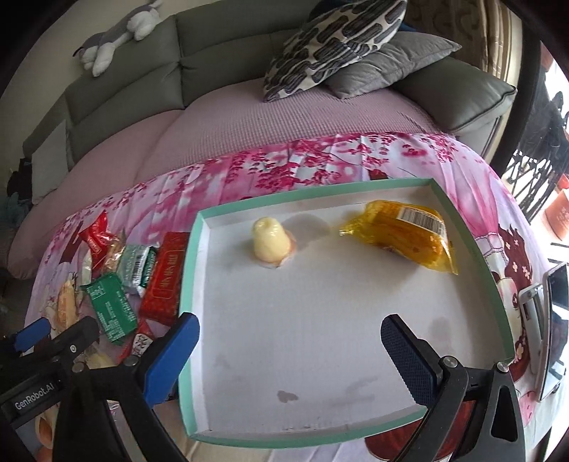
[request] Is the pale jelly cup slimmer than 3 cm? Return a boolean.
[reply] False
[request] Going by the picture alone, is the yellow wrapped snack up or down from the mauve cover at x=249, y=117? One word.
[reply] Down
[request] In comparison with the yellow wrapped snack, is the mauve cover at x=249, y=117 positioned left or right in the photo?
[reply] Left
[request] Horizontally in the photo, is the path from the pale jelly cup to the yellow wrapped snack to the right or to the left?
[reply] Right
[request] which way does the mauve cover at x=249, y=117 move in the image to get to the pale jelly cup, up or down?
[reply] Down
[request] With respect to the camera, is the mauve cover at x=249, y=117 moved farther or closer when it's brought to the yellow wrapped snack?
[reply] Closer
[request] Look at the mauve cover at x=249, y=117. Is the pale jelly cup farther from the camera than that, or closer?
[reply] Closer
